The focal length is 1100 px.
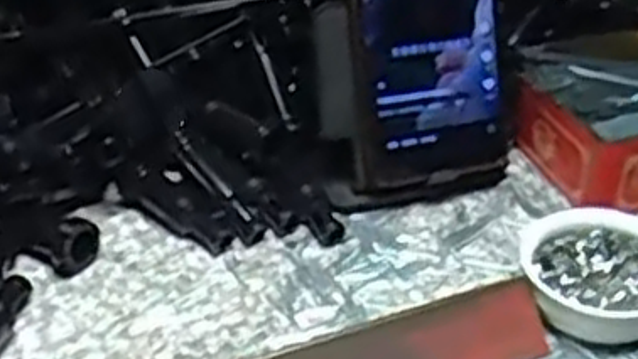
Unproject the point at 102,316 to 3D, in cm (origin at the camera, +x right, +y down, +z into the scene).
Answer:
(-9.6, 6.0, 49.8)

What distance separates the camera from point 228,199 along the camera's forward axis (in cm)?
54.6

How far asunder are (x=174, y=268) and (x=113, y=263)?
2.9cm

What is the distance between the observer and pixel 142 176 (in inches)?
21.87

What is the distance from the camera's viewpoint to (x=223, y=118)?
1.859ft

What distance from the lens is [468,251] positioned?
54.1 centimetres

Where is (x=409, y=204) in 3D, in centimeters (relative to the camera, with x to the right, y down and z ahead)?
(4.7, 1.3, 57.0)

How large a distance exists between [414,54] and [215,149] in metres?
0.111

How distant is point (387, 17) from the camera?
1.762 feet

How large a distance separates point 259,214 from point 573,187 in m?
0.167

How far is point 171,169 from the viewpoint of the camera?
0.557 m

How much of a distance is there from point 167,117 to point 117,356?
137 millimetres

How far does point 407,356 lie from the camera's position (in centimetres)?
45.8

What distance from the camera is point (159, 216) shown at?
0.547 meters

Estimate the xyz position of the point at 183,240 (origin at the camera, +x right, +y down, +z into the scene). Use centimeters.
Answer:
(-6.6, 2.9, 54.2)

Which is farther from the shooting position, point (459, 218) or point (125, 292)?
point (459, 218)

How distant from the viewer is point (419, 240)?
21.55 inches

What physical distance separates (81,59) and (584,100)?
26.6cm

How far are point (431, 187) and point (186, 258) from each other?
0.425 feet

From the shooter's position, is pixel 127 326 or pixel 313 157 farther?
pixel 313 157
